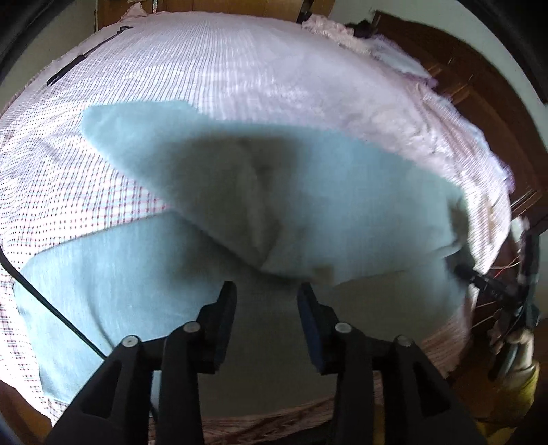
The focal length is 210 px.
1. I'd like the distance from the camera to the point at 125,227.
It's about 5.0 inches away.
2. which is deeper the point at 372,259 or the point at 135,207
The point at 372,259 is farther.
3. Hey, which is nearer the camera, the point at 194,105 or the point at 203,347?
The point at 203,347 is in front.
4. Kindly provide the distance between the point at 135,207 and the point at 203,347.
Close to 4.6 inches.
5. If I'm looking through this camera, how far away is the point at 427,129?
Its depth is about 15.3 inches.
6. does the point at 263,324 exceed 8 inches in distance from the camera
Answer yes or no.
no
